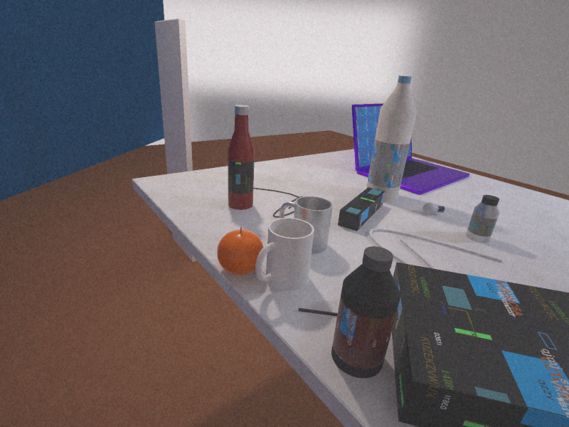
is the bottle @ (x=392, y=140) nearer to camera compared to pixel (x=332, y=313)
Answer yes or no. No
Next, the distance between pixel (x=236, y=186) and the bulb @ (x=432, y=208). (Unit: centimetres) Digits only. 47.9
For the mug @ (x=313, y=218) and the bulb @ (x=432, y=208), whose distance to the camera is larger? bulb
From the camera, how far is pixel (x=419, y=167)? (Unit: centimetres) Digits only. 118.6
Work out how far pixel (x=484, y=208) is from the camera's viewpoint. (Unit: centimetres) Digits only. 69.0
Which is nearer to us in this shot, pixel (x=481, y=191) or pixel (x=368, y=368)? pixel (x=368, y=368)
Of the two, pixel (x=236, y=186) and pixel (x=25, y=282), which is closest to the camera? pixel (x=236, y=186)
